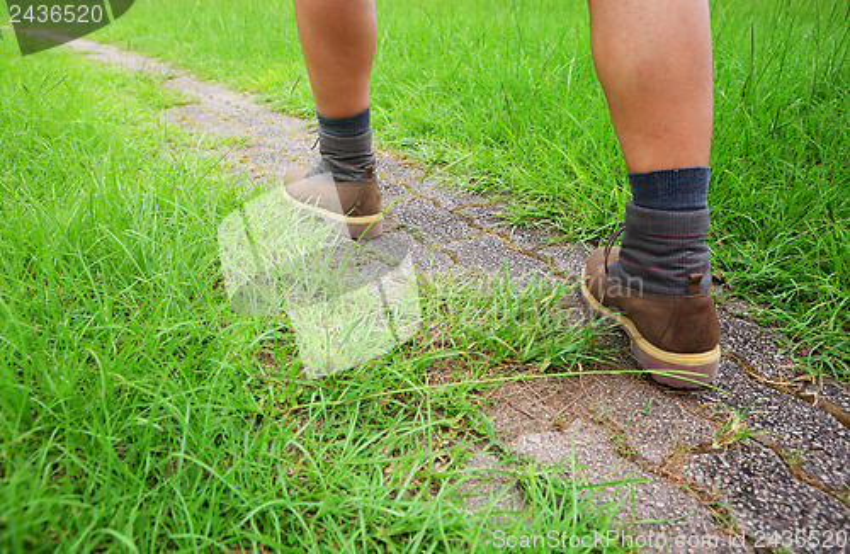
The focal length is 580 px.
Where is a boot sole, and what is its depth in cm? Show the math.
Position in the image: (662, 357)
Endpoints: (582, 294), (708, 383)
Span in pixels = sqrt((708 - 582)^2 + (383 - 294)^2) = 154 px
Actual span ≈ 17.6 cm
Depth = focal length * actual span / span in pixels = 580 * 17.6 / 154 = 66.3 cm
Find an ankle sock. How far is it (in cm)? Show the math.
Position in the image: (665, 233)
Endpoints: (657, 293), (679, 169)
Span in pixels = sqrt((679 - 657)^2 + (293 - 169)^2) = 126 px
Actual span ≈ 14.3 cm
Depth = focal length * actual span / span in pixels = 580 * 14.3 / 126 = 65.8 cm
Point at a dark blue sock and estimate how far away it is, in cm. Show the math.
Position in the image: (672, 189)
Endpoints: (633, 189), (708, 187)
Span in pixels = sqrt((708 - 633)^2 + (189 - 187)^2) = 75 px
Actual span ≈ 8.2 cm
Depth = focal length * actual span / span in pixels = 580 * 8.2 / 75 = 63.4 cm
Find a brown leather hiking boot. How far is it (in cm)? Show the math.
Position in the image: (658, 323)
Endpoints: (585, 265), (716, 369)
Span in pixels = sqrt((716 - 585)^2 + (369 - 265)^2) = 167 px
Actual span ≈ 19.3 cm
Depth = focal length * actual span / span in pixels = 580 * 19.3 / 167 = 67.0 cm
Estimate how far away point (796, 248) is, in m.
0.851
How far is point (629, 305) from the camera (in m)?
0.713
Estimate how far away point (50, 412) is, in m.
0.511
